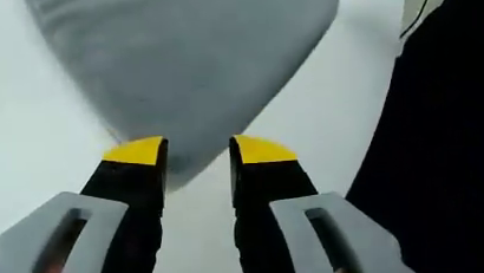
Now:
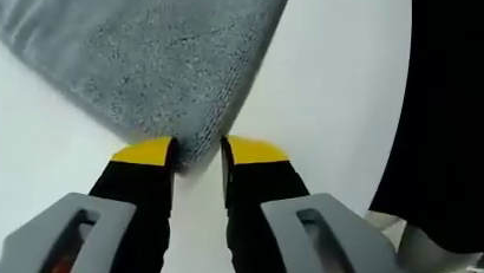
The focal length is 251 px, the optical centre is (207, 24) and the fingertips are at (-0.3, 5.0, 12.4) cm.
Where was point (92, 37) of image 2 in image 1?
[120, 55]
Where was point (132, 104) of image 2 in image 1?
[138, 120]
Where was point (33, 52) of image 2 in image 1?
[63, 41]
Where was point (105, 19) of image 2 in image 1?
[136, 46]
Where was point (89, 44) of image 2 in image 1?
[115, 59]
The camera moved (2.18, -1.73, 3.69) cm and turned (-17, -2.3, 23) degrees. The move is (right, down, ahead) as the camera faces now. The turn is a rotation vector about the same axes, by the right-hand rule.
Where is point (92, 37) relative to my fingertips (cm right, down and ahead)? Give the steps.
Same point in image 1: (120, 55)
Lens distortion: too large to triangulate
Depth ≈ 16.2 cm
Right of the camera ≈ -8.0 cm
Down from the camera ≈ 0.9 cm
From the fingertips = (right, down, depth) - fingertips = (-8.0, 0.9, 16.2) - (-0.3, 5.0, 12.4) = (-7.7, -4.1, 3.8) cm
If I closed now, would that point be between the fingertips? no
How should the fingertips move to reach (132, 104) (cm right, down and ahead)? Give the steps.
Same point in image 1: (138, 120)
Lens distortion: too large to triangulate
Depth ≈ 13.5 cm
Right of the camera ≈ -4.3 cm
Down from the camera ≈ 4.6 cm
From the fingertips = (right, down, depth) - fingertips = (-4.3, 4.6, 13.5) - (-0.3, 5.0, 12.4) = (-4.0, -0.4, 1.1) cm
If I closed now, would that point be between the fingertips? maybe
